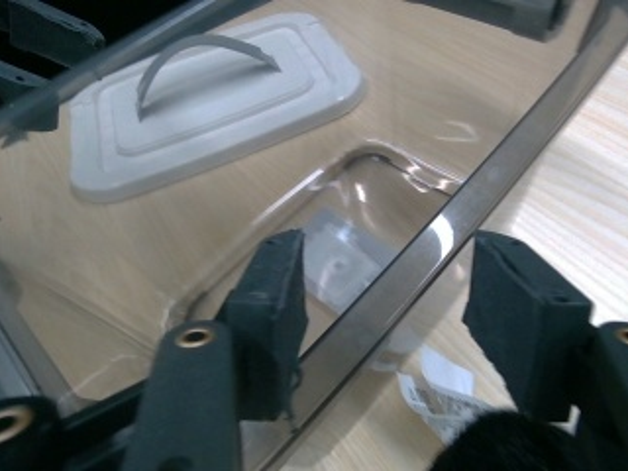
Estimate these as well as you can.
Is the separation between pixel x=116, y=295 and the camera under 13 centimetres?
no
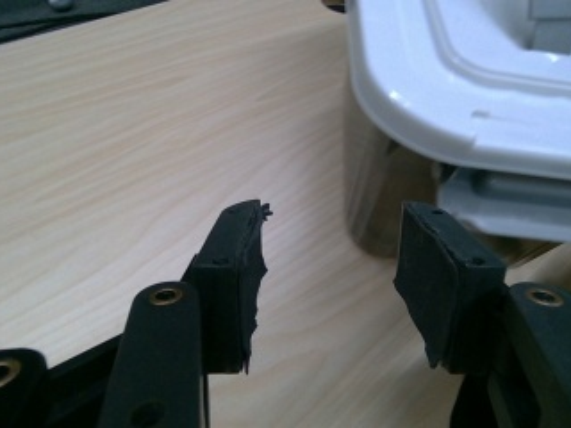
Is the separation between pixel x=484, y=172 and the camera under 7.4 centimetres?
no
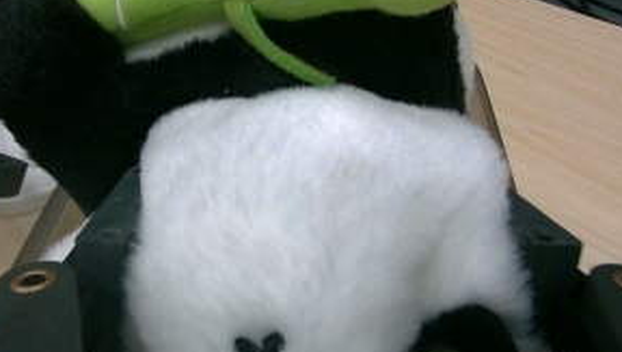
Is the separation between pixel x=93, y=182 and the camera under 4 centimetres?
no
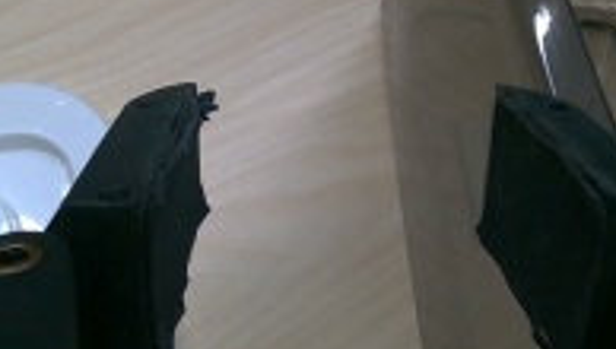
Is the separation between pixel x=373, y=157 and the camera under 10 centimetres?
no
